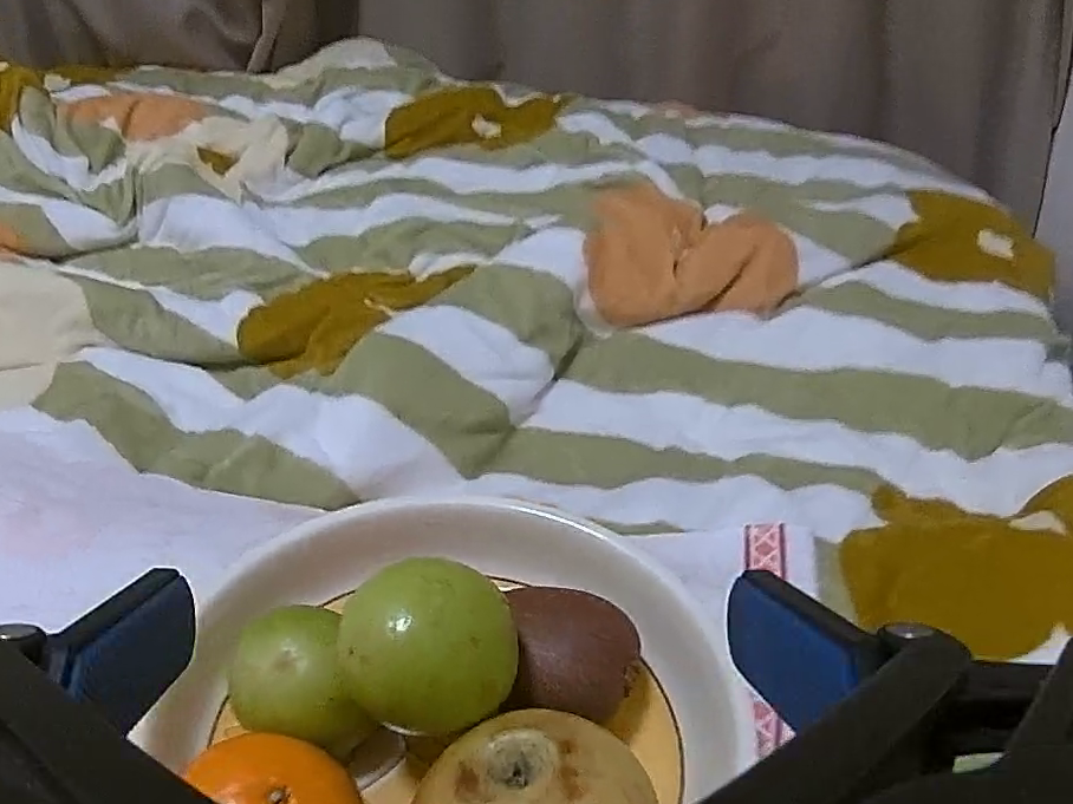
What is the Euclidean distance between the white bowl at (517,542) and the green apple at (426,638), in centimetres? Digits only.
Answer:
9.8
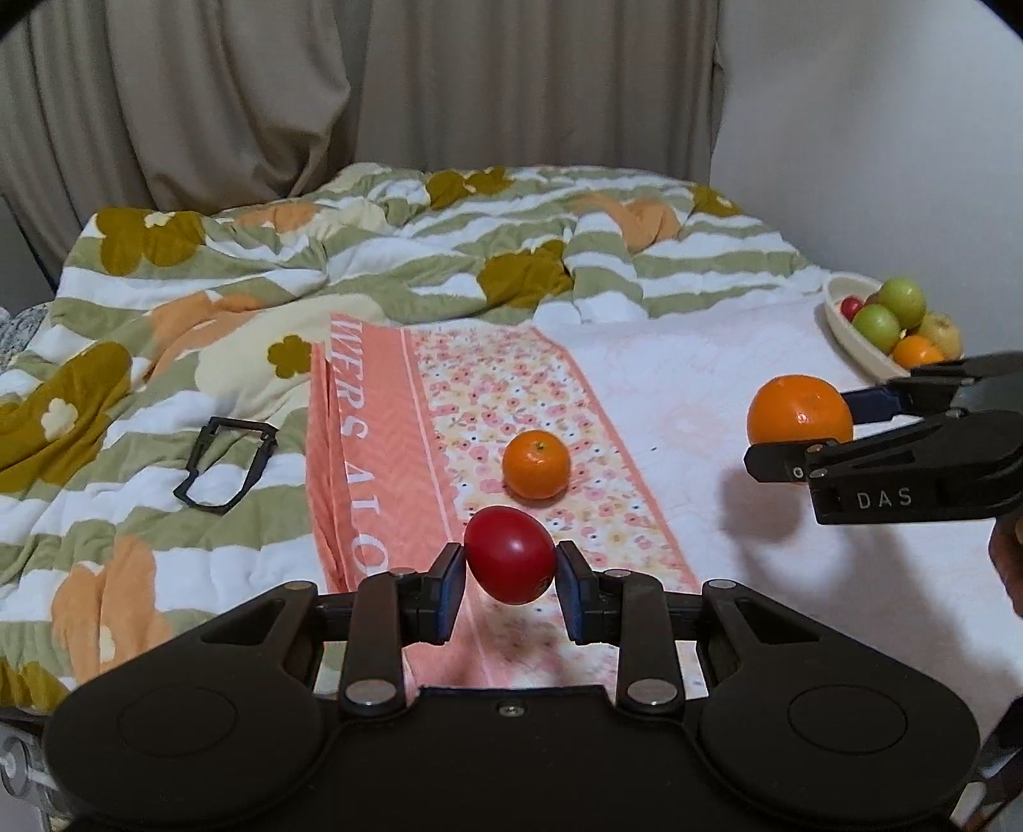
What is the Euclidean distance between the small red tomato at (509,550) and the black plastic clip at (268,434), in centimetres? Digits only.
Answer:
50.0
